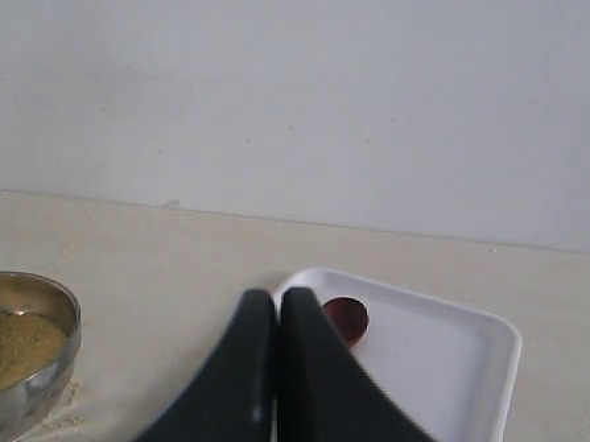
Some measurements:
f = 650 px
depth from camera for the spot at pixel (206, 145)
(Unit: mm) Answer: 690mm
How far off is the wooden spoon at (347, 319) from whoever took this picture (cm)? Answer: 52.7cm
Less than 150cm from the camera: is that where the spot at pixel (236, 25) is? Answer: yes
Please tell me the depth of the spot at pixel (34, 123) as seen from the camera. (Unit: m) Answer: 0.712m
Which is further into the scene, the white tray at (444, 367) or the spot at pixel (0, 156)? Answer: the spot at pixel (0, 156)
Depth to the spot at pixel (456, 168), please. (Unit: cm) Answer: 65.7cm
